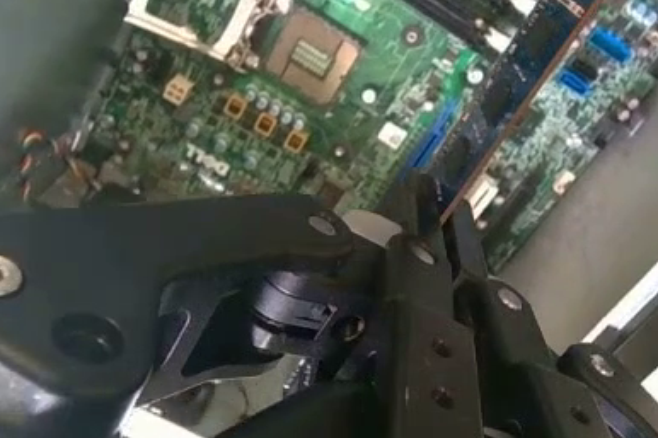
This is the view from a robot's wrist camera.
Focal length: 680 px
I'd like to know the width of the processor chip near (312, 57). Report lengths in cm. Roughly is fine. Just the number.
4

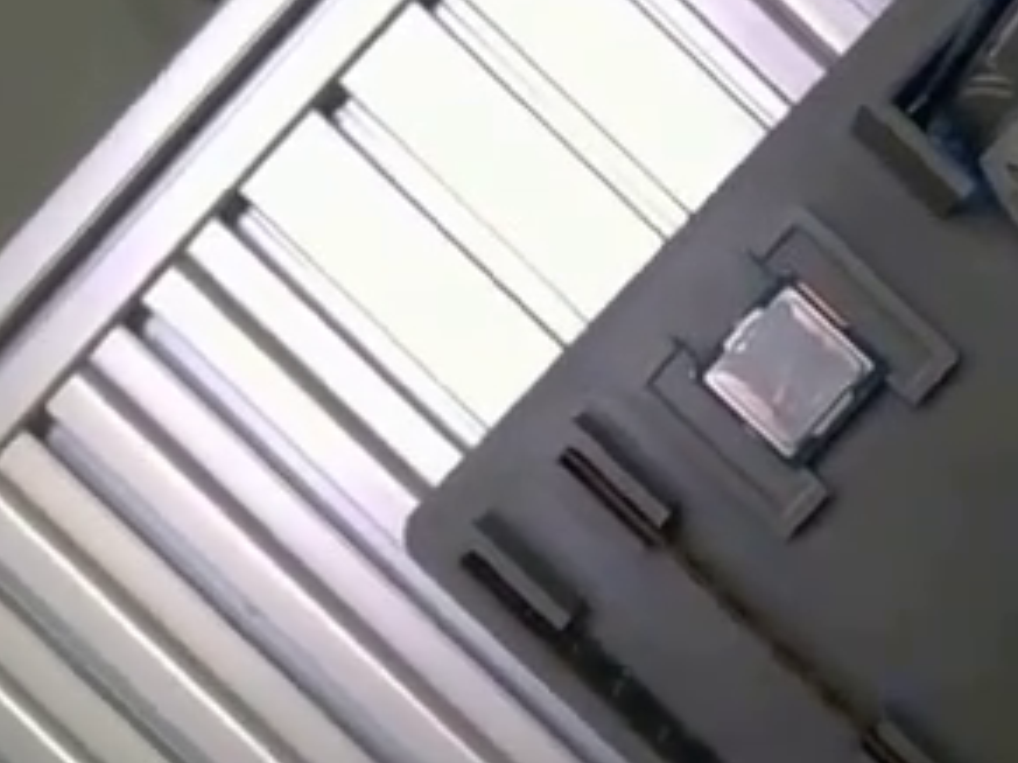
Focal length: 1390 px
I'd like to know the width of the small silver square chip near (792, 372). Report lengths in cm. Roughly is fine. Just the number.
3

